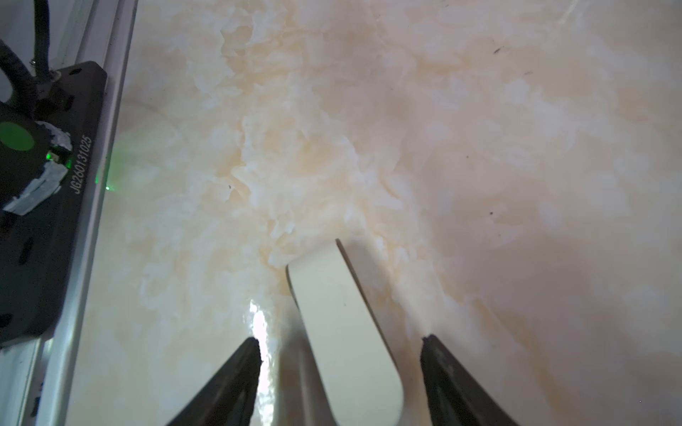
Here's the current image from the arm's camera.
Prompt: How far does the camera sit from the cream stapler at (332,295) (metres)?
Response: The depth is 0.083 m.

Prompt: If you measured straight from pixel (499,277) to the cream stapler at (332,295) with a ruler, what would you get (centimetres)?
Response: About 8.4 cm apart.

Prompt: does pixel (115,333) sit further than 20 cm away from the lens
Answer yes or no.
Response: no

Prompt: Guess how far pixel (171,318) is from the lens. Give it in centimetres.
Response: It's 12.3 cm away.

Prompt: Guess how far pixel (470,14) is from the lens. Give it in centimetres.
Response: Its depth is about 18.4 cm.

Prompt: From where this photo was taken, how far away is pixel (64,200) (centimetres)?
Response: 14.6 cm or so.

